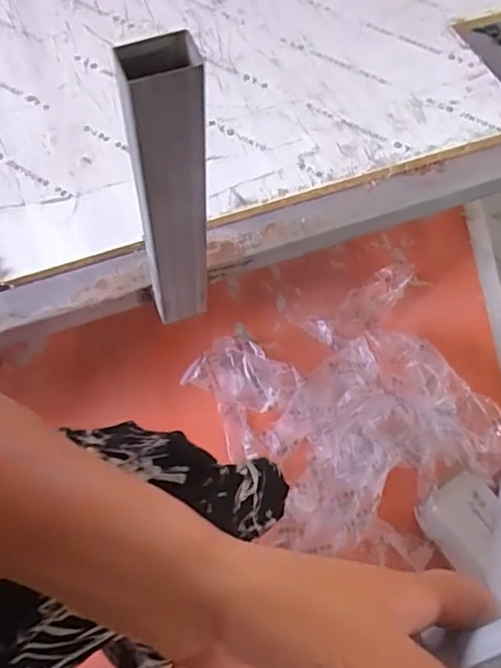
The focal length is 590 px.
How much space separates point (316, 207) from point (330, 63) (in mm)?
285

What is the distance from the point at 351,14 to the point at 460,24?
7.12 inches

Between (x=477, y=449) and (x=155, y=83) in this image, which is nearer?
(x=155, y=83)

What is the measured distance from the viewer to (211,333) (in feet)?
3.115

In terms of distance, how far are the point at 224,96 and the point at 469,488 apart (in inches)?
26.37

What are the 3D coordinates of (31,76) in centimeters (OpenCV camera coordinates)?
(-32.4, -38.0, 86.0)

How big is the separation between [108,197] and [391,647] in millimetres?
702

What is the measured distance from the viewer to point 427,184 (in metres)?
0.836

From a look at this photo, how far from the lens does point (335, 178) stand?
0.826 m

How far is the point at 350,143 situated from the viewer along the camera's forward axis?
856 millimetres

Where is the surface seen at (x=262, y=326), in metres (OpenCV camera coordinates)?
(0.020, -0.013, 0.957)

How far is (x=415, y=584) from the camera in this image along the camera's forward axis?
0.816 ft

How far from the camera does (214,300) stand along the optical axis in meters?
0.978

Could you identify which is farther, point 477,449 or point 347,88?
point 347,88

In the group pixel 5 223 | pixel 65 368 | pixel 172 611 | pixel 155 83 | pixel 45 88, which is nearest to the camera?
pixel 172 611

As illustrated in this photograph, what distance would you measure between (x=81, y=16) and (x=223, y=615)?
1.066m

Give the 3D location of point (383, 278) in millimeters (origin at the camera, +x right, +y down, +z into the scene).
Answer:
(215, -91, 962)

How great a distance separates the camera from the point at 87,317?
28.92 inches

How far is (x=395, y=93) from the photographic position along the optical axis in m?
0.917

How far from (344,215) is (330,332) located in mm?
196

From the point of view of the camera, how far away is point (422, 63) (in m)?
0.950

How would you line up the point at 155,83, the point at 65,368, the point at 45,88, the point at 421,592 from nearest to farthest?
1. the point at 421,592
2. the point at 155,83
3. the point at 45,88
4. the point at 65,368

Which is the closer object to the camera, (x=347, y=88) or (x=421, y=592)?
(x=421, y=592)
